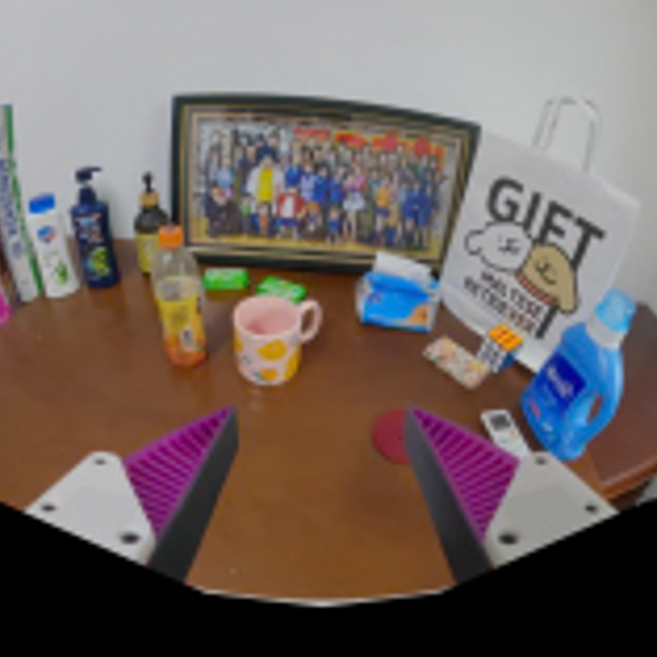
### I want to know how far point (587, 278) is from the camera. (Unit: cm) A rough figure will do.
Estimated at 46 centimetres.

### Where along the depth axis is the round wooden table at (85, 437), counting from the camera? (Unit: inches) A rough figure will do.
15 inches from the camera.

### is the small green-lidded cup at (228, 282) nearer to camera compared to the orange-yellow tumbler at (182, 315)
no

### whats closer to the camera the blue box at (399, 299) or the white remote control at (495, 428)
Should be the white remote control.

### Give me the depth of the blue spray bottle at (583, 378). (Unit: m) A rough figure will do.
Depth: 0.40 metres.

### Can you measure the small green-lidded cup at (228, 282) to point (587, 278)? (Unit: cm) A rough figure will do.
Roughly 64 centimetres.

